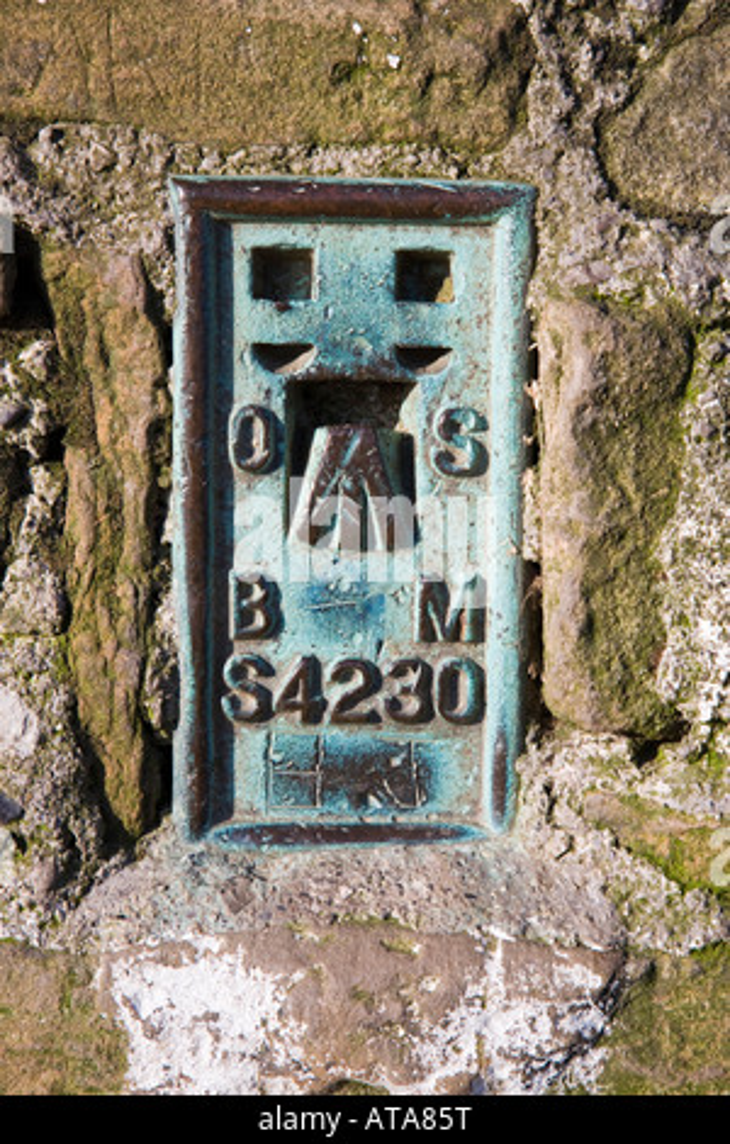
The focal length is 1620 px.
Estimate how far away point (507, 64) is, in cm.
42.3
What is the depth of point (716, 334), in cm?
42.2
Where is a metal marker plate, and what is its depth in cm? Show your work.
Position in the image: (349, 509)
Opposite edges: (344, 840), (354, 183)
Size in pixels = sqrt((354 - 344)^2 + (840 - 183)^2) = 657 px
Actual size ≈ 17.3 cm
Distance from the camera = focal length * actual size / size in pixels = 1620 * 17.3 / 657 = 42.7 cm
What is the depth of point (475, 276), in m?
0.426
